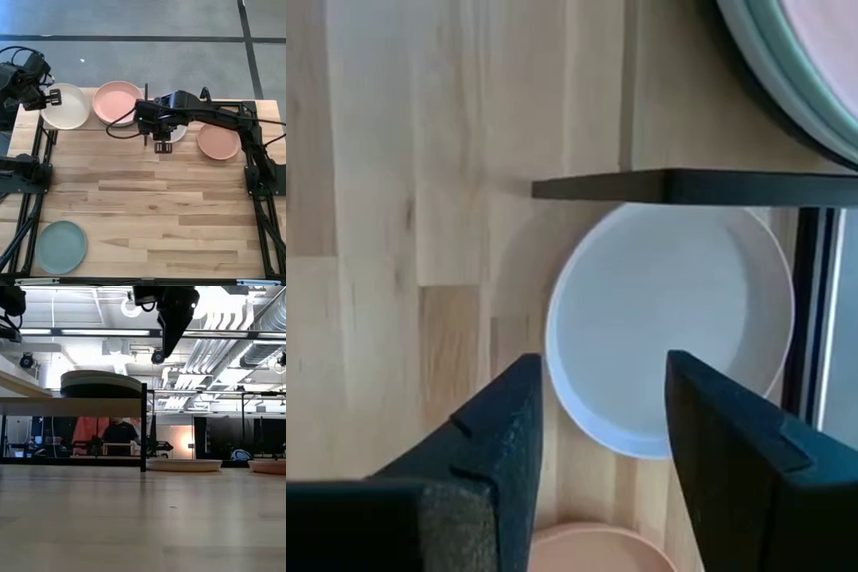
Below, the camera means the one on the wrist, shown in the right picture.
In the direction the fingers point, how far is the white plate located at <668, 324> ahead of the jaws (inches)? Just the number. 9
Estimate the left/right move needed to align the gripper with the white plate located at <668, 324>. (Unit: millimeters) right 66
